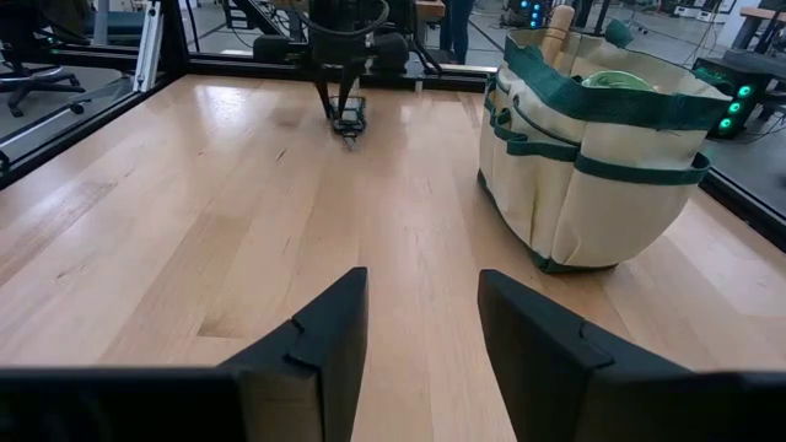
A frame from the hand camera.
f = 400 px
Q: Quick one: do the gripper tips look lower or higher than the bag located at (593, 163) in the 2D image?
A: lower
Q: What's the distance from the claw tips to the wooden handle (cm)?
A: 31 centimetres
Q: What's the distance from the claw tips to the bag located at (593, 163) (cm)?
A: 19 centimetres
